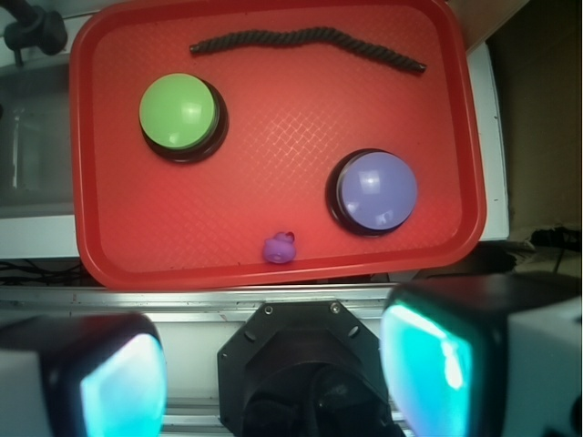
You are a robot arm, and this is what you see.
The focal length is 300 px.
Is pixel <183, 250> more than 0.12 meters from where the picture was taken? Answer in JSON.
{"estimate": true}

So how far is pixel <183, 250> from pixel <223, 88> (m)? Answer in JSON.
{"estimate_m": 0.169}

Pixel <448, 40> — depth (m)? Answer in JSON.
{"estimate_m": 0.307}

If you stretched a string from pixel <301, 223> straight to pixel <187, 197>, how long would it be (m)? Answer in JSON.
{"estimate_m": 0.117}

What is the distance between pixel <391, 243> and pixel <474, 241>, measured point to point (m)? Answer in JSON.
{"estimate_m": 0.084}

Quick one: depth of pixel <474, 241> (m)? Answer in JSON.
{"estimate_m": 0.295}

